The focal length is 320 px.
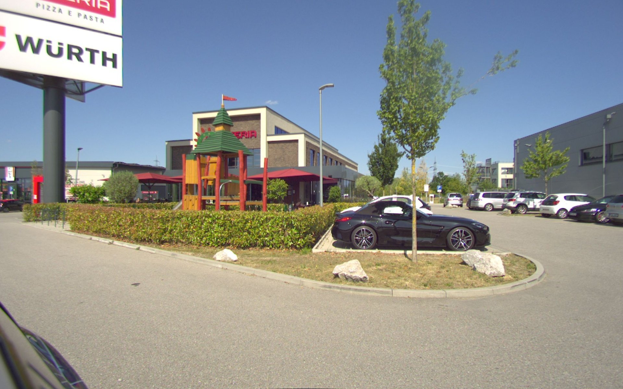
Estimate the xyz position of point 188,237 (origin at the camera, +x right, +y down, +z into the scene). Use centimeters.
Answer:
(-340, 122, 931)

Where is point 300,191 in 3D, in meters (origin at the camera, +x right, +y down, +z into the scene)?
(-0.52, -0.14, 28.46)

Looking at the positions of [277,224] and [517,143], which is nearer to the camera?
[277,224]

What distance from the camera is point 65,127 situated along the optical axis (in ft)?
74.3

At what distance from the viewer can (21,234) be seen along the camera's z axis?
14751mm

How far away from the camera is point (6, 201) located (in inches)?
1486

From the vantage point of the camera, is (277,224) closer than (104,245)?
Yes

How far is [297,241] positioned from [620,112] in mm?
23008

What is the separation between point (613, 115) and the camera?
797 inches

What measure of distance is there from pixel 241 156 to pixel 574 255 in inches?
397

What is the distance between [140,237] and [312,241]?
17.4 ft

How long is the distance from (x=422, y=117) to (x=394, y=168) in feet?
56.0

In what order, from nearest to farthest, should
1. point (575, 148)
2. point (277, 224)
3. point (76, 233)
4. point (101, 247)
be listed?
point (277, 224), point (101, 247), point (76, 233), point (575, 148)

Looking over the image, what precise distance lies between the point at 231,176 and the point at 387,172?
1279 cm

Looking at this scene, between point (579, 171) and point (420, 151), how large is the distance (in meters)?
23.9

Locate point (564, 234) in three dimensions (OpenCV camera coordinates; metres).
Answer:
(9.35, 1.43, 11.74)

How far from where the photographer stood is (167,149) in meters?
33.1

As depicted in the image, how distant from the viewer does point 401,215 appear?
1000 centimetres

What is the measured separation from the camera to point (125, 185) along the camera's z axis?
17.1 m

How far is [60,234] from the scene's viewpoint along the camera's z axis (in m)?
14.2

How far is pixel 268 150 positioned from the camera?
2977 cm

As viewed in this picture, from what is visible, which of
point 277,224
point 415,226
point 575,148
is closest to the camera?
point 415,226

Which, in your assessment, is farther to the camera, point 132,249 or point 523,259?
point 132,249
